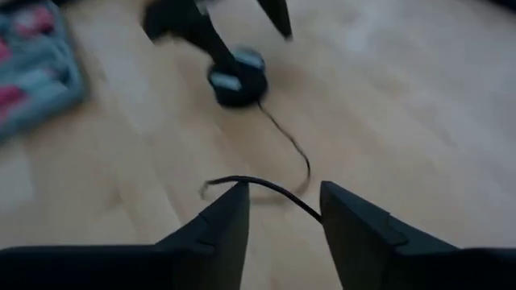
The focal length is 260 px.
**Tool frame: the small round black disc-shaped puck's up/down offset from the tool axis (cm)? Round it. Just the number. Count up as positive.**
+1

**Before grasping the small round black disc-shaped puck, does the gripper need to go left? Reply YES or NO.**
YES

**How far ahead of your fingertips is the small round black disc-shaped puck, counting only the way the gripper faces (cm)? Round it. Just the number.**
20

